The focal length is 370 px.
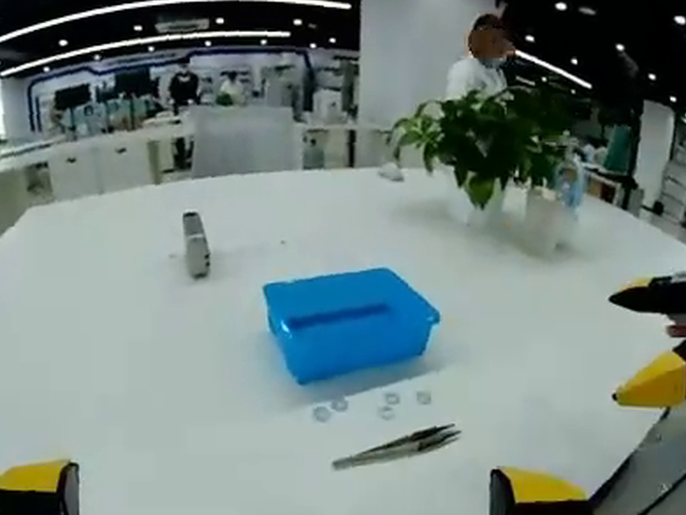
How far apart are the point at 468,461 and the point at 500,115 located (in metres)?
0.67

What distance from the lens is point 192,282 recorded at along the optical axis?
0.51m

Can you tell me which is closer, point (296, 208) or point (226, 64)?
point (296, 208)

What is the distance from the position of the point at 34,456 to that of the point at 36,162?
9.028ft

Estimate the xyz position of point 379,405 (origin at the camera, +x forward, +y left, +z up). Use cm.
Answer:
(33.6, -3.8, -14.0)

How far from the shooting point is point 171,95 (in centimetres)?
458.2

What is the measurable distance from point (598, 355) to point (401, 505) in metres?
0.37

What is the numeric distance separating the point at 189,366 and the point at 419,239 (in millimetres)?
502

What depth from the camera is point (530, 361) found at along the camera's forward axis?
0.41m

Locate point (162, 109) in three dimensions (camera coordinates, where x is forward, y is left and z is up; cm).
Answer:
(460.4, 250.9, 220.6)

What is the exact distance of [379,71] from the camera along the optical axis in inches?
133.37

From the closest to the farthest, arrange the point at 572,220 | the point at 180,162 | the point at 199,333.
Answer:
1. the point at 199,333
2. the point at 572,220
3. the point at 180,162

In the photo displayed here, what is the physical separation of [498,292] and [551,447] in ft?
0.98

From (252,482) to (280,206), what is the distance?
2.221 ft

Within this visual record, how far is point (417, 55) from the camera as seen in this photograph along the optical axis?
2949 millimetres

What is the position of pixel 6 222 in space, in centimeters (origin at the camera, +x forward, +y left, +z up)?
(227.6, 294.8, 40.0)

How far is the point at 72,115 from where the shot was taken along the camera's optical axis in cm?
388.7

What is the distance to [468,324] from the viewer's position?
47.1 centimetres

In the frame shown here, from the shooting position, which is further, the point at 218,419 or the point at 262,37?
the point at 262,37

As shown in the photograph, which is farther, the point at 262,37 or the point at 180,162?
the point at 262,37

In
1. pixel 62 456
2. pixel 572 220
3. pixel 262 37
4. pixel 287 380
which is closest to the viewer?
pixel 62 456

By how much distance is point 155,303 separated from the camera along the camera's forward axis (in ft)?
1.49

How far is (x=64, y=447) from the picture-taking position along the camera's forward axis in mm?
230
